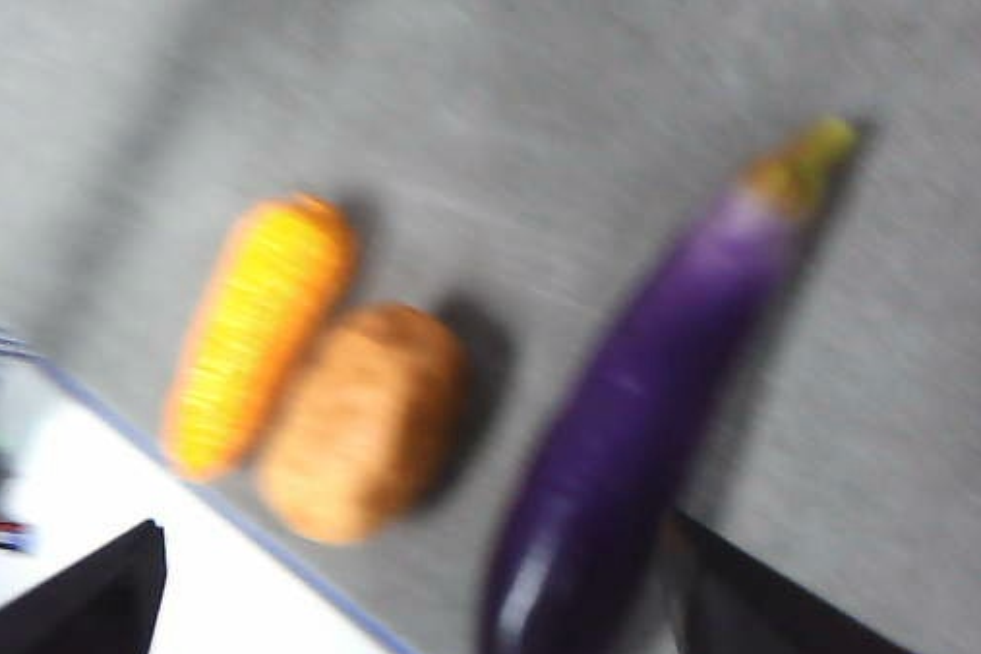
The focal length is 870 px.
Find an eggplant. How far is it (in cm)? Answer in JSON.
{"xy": [610, 467], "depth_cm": 25.1}
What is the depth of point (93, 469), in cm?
49.6
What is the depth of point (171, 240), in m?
0.484
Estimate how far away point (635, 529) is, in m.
0.256
